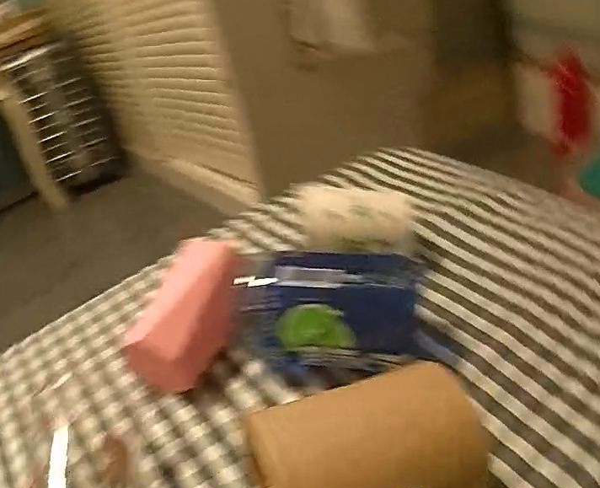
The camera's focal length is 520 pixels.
1. Relative to the camera, is point x=399, y=73 nearer than point x=18, y=455? Reply YES or NO.
NO
2. Relative to the camera, is point x=417, y=374 nearer than point x=5, y=248? Reply YES or NO.
YES
3. Relative to the camera, is point x=431, y=394 nearer than point x=521, y=99? Reply YES or NO.
YES
